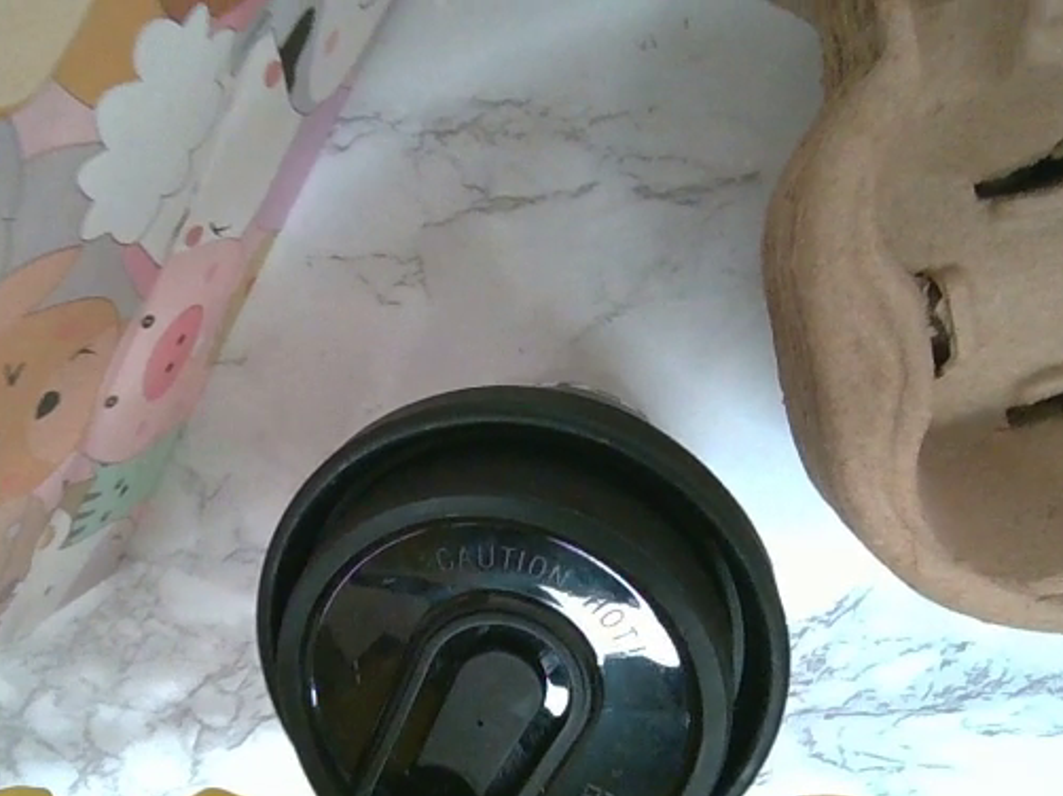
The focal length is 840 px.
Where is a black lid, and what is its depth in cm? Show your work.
Pixel: (524, 638)
Opposite edges: (277, 706), (770, 568)
Span in pixels = √((770 - 277)² + (706 - 568)²) = 512 px
Physical span ≈ 8.1 cm
Depth = focal length × physical span / span in pixels = 840 × 8.1 / 512 = 13.3 cm
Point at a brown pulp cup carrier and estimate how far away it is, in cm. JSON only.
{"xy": [932, 221], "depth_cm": 16.4}
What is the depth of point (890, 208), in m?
0.155
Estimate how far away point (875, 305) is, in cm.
13.7
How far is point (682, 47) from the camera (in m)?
0.201
